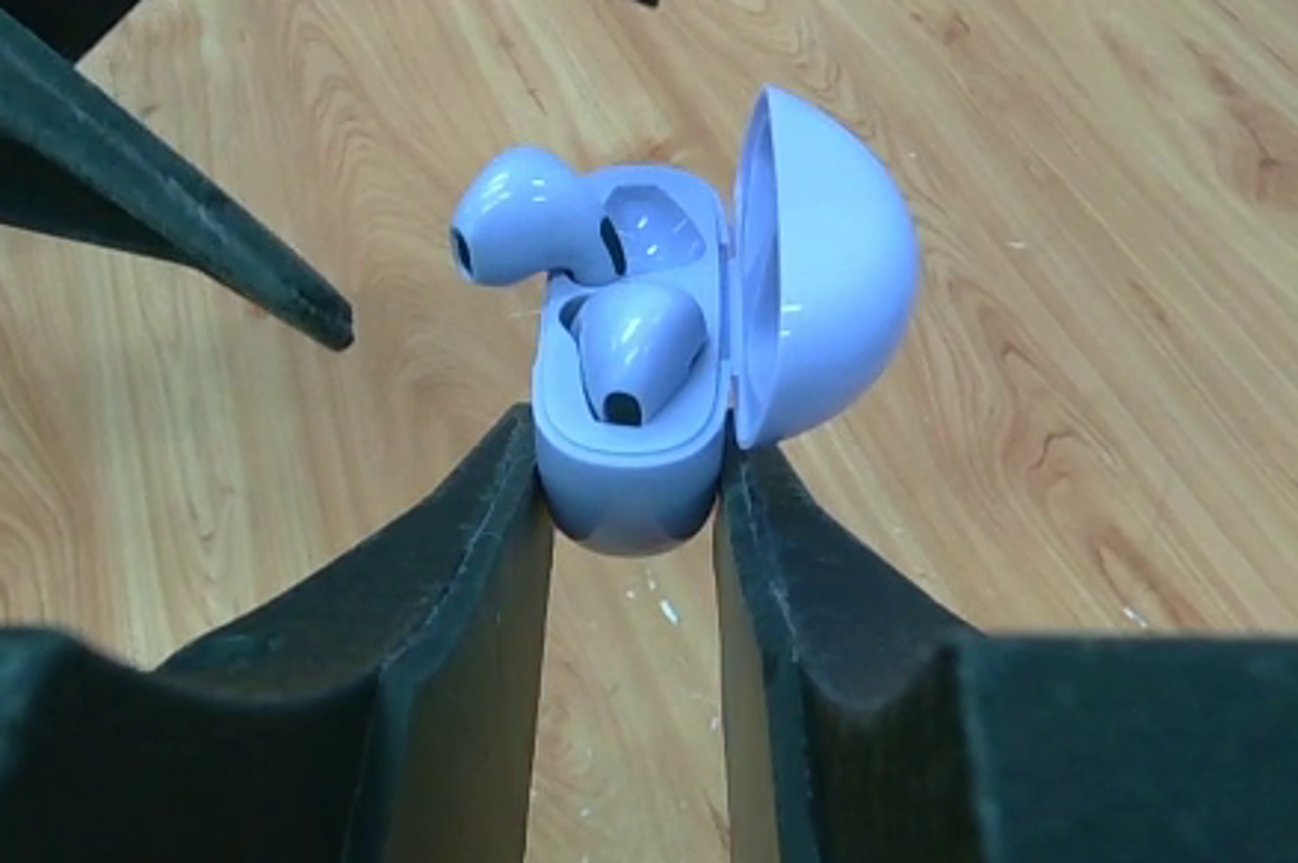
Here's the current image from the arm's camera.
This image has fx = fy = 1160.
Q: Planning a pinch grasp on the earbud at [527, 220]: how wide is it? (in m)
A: roughly 0.017 meters
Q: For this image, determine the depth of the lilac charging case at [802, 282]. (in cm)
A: Maybe 11.0 centimeters.
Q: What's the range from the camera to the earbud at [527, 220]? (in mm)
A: I'd estimate 126 millimeters.
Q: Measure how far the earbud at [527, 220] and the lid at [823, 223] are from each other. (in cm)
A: About 3.3 centimeters apart.
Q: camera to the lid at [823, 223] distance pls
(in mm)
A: Close to 115 millimeters.
